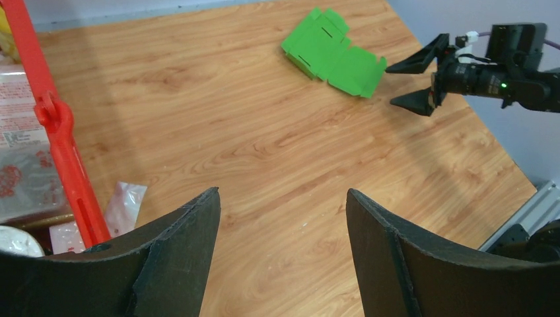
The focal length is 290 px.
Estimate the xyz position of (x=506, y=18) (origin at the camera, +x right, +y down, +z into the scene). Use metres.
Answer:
(0.521, -0.337, 0.665)

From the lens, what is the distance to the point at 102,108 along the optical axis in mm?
453

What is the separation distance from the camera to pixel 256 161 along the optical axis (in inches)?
19.53

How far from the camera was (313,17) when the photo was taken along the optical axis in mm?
665

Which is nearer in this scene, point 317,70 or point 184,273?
point 184,273

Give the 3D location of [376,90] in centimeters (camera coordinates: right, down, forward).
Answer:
(21.3, -16.5, 66.1)

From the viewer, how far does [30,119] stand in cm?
30.9

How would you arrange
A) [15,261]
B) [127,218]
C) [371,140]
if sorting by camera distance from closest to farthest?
[15,261], [127,218], [371,140]

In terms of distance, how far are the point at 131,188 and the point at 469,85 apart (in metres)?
0.582

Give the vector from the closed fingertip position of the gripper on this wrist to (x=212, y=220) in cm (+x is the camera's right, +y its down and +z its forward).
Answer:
(-3.2, 1.0, -1.9)

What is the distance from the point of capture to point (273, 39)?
0.628 m

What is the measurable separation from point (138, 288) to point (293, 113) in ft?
1.683

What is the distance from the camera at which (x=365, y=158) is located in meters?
0.570

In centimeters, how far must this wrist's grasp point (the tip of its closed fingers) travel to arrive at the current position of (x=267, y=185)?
33.6

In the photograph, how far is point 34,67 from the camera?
211 mm

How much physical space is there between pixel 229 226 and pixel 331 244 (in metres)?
0.170

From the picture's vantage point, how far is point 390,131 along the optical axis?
620 mm

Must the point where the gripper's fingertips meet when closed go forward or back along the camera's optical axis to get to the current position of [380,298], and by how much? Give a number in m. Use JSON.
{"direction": "back", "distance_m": 0.052}

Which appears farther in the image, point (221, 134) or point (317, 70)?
point (317, 70)

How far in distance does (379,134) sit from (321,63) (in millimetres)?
201

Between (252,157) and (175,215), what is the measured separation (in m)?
0.396

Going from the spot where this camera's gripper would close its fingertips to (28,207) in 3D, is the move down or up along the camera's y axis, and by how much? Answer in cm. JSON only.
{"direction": "down", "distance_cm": 2.8}

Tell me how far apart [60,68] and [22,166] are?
24.5cm

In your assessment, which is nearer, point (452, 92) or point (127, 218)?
point (127, 218)

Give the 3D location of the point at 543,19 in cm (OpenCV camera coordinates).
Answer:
(56.1, -30.7, 61.4)

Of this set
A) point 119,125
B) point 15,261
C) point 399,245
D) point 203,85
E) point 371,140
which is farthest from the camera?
point 371,140

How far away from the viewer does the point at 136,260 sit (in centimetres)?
6.4
